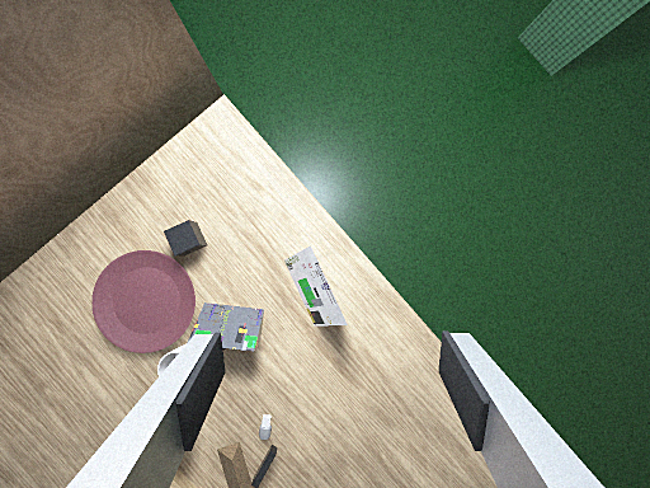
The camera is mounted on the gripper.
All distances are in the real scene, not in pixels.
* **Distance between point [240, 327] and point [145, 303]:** 15 centimetres
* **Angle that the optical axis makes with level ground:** 88°
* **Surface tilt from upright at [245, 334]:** 40°
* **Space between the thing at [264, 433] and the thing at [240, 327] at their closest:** 11 centimetres
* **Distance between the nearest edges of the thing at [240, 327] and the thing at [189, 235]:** 8 centimetres
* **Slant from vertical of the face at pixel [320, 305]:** 26°
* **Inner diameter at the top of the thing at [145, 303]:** 14 centimetres
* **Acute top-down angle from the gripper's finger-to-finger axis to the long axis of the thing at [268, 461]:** 60°
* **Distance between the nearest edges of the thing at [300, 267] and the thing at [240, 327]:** 6 centimetres
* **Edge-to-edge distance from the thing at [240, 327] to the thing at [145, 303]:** 1 centimetre
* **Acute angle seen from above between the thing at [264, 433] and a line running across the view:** 83°
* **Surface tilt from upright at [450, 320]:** 90°
